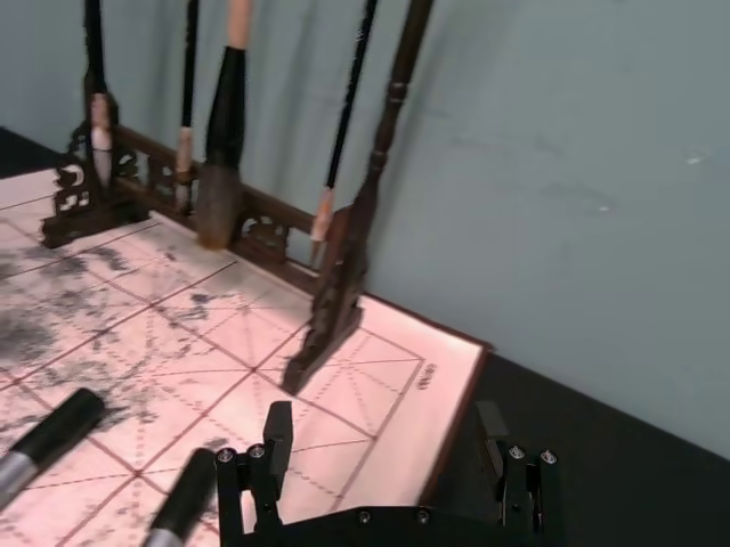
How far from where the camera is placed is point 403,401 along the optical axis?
1.071ft

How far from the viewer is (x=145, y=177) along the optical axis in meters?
0.423

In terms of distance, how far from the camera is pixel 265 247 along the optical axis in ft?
1.100

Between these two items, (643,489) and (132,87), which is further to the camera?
(132,87)

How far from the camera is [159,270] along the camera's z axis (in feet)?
1.265

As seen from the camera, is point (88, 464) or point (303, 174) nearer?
point (88, 464)

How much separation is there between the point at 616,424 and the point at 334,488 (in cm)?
23.7

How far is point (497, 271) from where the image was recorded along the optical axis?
0.381 m

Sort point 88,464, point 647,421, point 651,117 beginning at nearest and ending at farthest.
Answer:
1. point 88,464
2. point 651,117
3. point 647,421

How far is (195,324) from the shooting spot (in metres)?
0.342

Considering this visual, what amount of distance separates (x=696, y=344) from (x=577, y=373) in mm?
89

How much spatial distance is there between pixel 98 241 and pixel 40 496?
0.242m

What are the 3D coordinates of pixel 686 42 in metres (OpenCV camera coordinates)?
(0.204, -0.146, 0.280)

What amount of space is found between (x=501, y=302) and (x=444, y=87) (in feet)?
0.605

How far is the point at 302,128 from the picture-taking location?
1.331ft

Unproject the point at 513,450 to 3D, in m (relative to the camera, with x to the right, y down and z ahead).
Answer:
(0.047, 0.055, 0.138)

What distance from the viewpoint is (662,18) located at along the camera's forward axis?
11.05 inches

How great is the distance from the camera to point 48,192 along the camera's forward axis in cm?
44.4

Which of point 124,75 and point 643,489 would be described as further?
point 124,75

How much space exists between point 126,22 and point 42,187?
184mm

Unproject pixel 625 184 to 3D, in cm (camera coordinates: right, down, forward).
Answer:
(18.9, -6.5, 32.1)

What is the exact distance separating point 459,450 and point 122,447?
205 millimetres

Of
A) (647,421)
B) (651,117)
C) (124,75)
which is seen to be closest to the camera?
(651,117)
